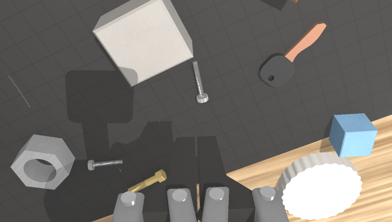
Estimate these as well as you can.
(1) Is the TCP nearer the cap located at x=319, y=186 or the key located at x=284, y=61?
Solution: the key
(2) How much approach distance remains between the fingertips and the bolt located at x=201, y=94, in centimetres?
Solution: 8.4 cm
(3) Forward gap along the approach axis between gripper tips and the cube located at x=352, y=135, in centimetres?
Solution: 6.9 cm
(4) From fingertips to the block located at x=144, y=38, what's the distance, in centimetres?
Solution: 7.1 cm
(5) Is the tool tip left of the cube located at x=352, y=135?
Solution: yes
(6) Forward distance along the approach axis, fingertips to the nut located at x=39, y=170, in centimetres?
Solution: 7.8 cm
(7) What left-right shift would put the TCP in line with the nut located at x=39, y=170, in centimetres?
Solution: 10.7 cm left
